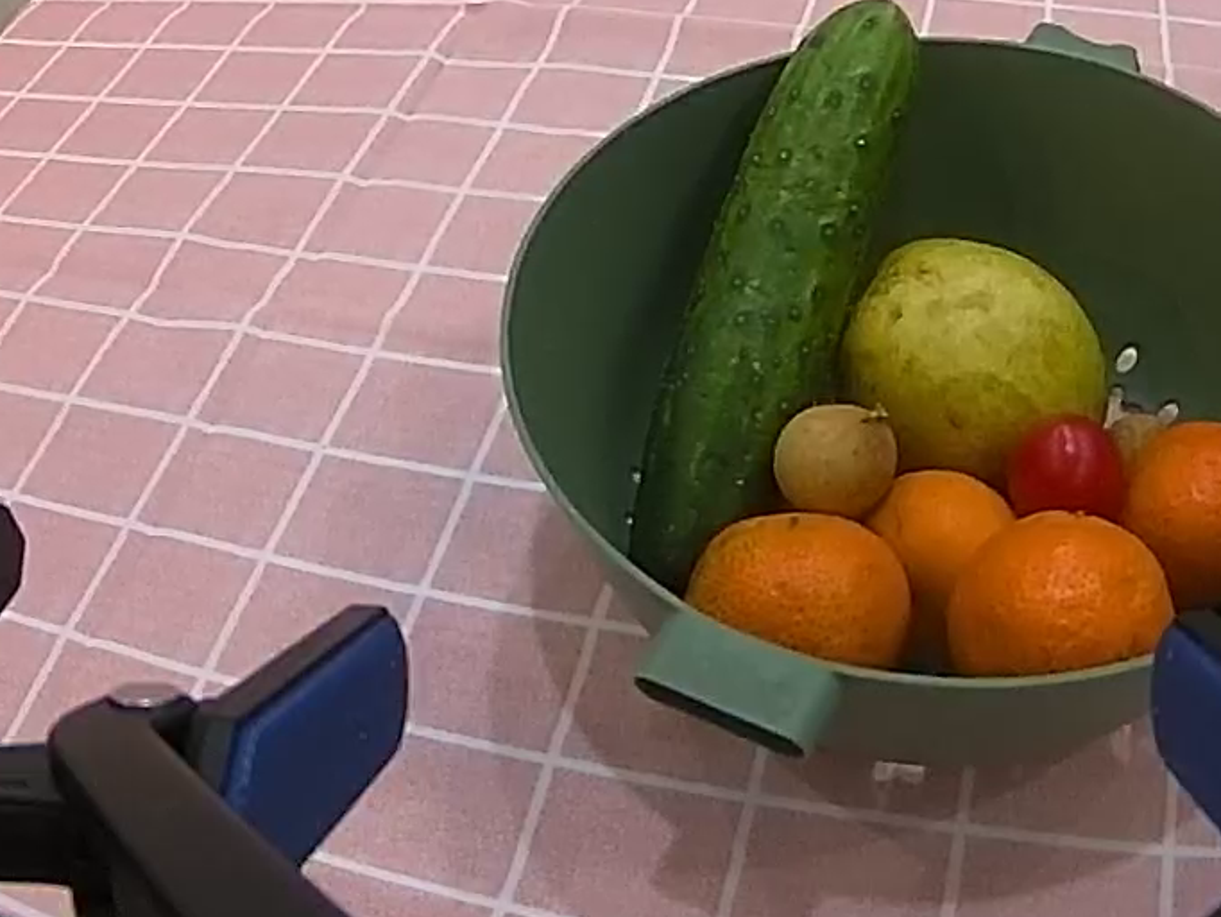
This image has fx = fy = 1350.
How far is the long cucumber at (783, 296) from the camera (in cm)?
31.5
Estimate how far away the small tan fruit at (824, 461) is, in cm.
29.6
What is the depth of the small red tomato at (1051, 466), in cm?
30.9
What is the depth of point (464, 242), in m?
0.427
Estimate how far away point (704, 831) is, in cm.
28.2
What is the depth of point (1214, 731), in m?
0.109
